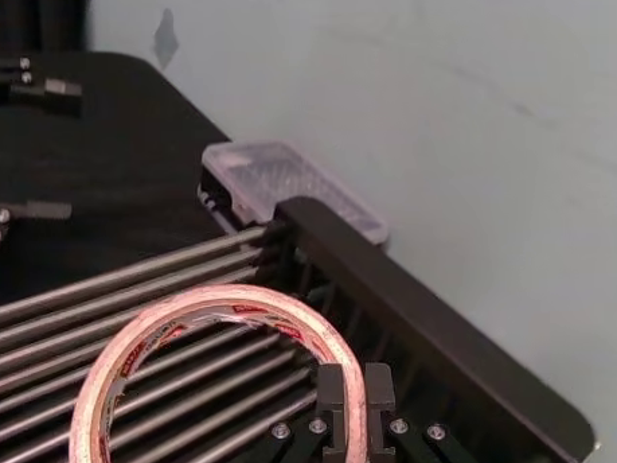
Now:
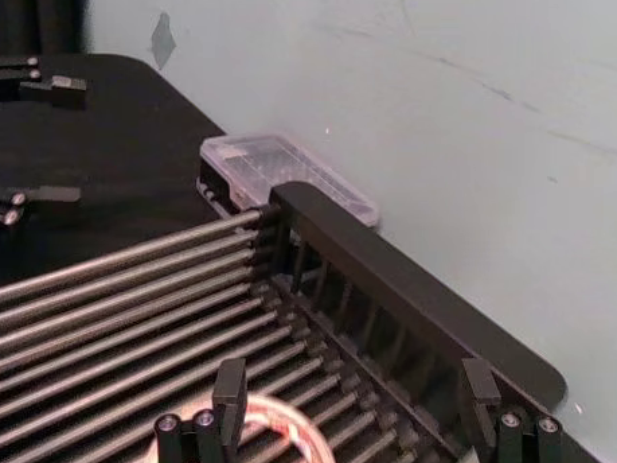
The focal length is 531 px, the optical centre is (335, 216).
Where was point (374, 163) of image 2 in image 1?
[384, 176]
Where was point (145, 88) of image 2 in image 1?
[147, 88]
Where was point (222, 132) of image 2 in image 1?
[225, 138]
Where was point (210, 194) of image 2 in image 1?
[211, 203]
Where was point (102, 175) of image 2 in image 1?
[99, 181]
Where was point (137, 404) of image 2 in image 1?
[128, 437]
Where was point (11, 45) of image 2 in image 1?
[9, 39]
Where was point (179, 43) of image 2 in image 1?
[182, 43]
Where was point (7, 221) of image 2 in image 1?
out of view
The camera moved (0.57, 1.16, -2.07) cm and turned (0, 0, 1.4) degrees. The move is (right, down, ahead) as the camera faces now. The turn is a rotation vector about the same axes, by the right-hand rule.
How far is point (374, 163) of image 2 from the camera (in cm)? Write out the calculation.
In image 1: (384, 176)
Lens distortion: small
Without the rotation = (384, 176) rotated by (0, 0, -1.4) degrees = (383, 175)
Parallax in y = 175 - 163 = 12 px
Pixels from centre = 175 - 216 = -41 px
Depth = (focal length * move down - pixels from centre * move ahead) / parallax = (531 * 1.16 - (-41) * (-2.07)) / 12 = (615.96 - 84.87) / 12 = 531.09 / 12 = 44.3 cm
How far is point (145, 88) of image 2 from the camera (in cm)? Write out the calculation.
In image 1: (147, 88)
Lens distortion: small
Without the rotation = (147, 88) rotated by (0, 0, -1.4) degrees = (144, 93)
Parallax in y = 93 - 88 = 5 px, too small to triangulate
Estimated depth: about 68.8 cm
